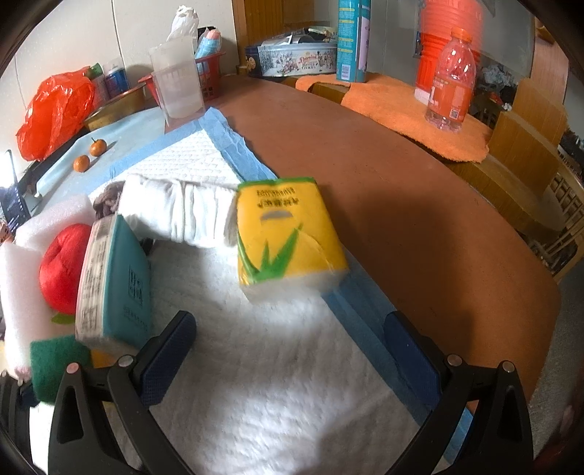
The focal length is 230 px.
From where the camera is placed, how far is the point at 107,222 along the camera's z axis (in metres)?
0.097

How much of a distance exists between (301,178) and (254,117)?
19.2cm

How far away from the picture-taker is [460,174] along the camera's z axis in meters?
0.217

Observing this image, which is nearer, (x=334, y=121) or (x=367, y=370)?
(x=367, y=370)

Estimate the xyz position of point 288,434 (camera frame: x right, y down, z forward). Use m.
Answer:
(-0.001, 0.091, 0.081)

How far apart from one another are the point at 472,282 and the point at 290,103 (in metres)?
0.329

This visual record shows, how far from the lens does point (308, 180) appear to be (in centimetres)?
14.3

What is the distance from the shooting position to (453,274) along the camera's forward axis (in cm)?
12.7

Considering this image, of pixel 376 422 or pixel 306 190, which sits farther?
pixel 306 190

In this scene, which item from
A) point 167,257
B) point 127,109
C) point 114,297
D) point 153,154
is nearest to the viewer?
point 114,297

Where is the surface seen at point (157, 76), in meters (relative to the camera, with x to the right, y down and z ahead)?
(-0.203, -0.262, 0.224)

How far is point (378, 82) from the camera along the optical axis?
387 mm

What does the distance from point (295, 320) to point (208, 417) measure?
0.238ft

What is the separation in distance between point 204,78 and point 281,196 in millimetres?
374

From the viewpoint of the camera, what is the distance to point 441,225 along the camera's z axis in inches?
6.01

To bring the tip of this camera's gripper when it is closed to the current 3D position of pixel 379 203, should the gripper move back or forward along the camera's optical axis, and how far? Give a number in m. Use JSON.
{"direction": "forward", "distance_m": 0.037}

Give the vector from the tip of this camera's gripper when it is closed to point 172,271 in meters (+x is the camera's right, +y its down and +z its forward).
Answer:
(-0.080, -0.020, 0.007)

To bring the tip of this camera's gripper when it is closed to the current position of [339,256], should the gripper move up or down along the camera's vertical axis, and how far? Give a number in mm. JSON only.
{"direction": "up", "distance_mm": 32}

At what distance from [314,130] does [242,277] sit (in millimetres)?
211

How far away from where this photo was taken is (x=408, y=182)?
18.3 cm

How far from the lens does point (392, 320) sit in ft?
0.318

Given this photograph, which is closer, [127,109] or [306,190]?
[306,190]

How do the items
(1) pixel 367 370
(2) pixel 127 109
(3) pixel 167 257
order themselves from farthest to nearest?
(2) pixel 127 109 → (3) pixel 167 257 → (1) pixel 367 370

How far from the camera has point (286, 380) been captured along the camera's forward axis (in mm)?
98

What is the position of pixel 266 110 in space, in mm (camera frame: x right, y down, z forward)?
(-35, -200, 286)

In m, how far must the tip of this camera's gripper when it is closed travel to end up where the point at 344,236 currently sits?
0.059

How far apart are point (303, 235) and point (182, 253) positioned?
3.46 inches
